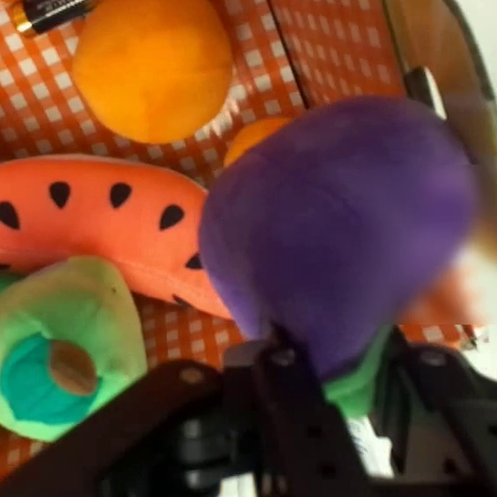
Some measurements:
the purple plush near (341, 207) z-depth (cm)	13.2
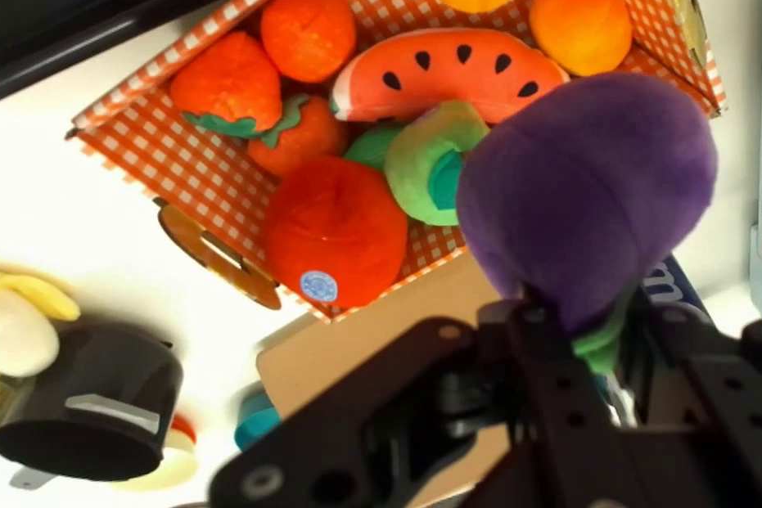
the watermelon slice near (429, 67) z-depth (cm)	32.2
